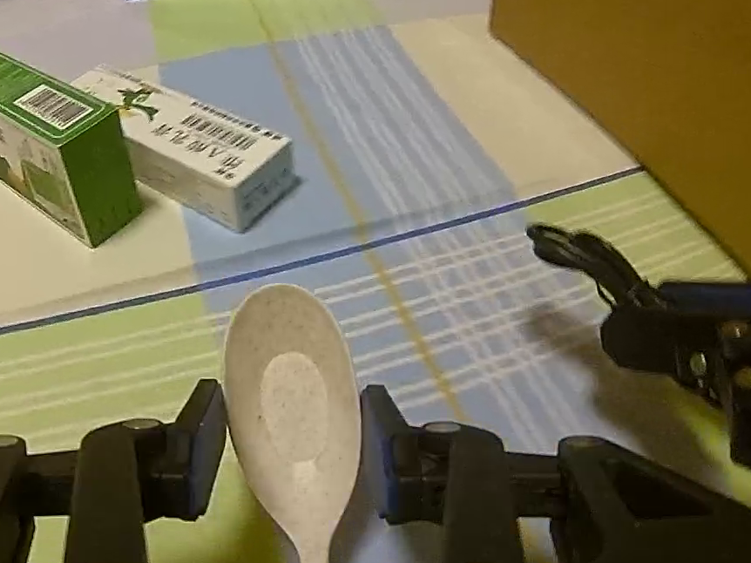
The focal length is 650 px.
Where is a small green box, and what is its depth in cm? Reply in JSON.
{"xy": [40, 140], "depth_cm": 23.4}
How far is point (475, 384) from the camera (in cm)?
21.6
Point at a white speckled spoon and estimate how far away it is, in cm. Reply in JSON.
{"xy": [297, 370], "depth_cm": 16.0}
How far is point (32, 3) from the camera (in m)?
0.451
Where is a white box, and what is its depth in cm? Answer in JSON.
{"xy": [186, 145], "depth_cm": 27.0}
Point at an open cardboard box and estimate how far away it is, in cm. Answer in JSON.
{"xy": [735, 50], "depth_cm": 21.3}
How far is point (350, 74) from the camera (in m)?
0.357
